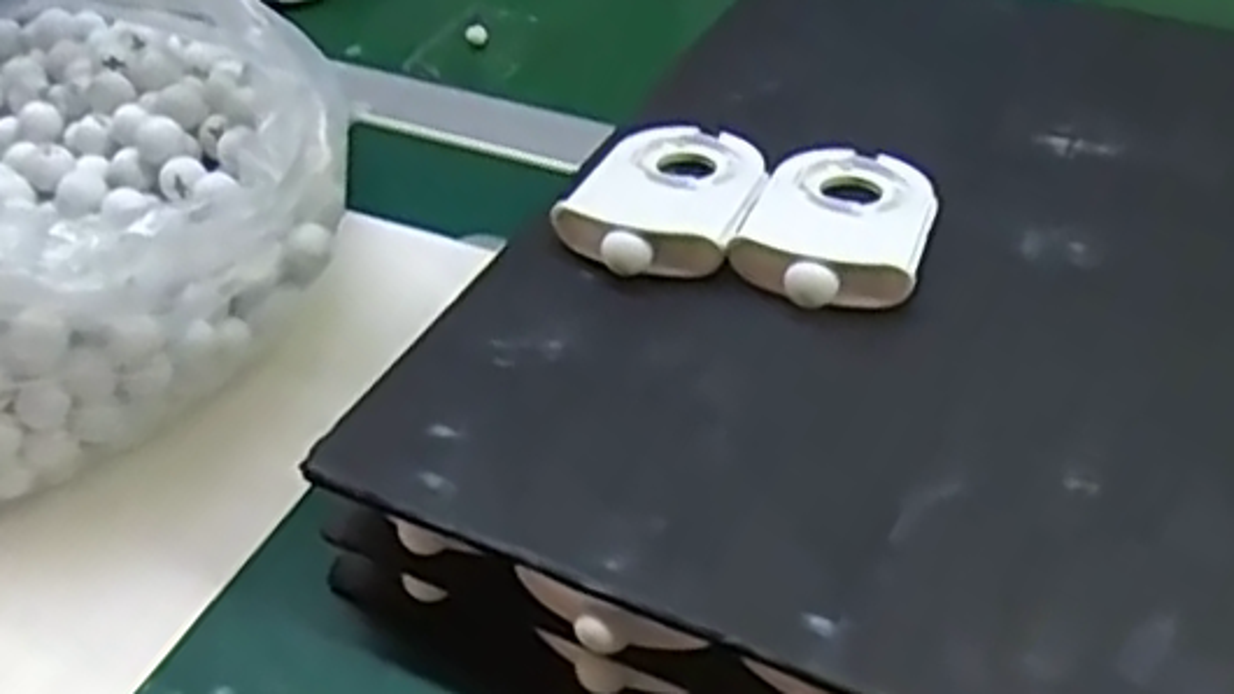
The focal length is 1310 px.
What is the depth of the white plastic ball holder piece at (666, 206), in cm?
45.0
